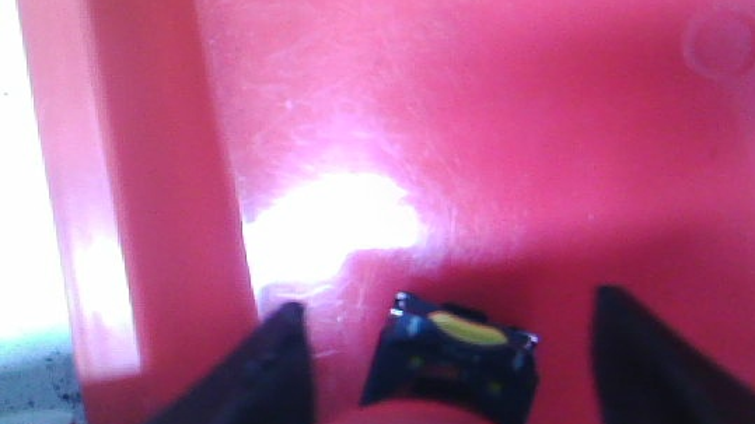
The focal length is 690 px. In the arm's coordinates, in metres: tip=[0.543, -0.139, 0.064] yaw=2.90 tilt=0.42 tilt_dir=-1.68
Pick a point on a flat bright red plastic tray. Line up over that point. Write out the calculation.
Flat bright red plastic tray: at (532, 93)
Going straight down, the gripper lands at: (461, 349)
Gap right in the image ≈ 0.016 m
Gap up in the image ≈ 0.049 m
Image right, in the arm's axes = (cos(yaw), sin(yaw)) = (cos(2.90), sin(2.90)) = (-0.971, 0.239)
Image up, in the arm's axes = (-sin(yaw), cos(yaw)) = (-0.239, -0.971)
Move = gap right × image right + gap up × image up = 0.016 × (-0.971, 0.239) + 0.049 × (-0.239, -0.971) = (-0.027, -0.044) m
New position = tip + move = (0.543, -0.139) + (-0.027, -0.044) = (0.516, -0.183) m
Length of the move = √((-0.027)² + (-0.044)²) = 0.052 m
Lined up before the move (within 0.02 m)? 0.052 ≥ 0.02, so no
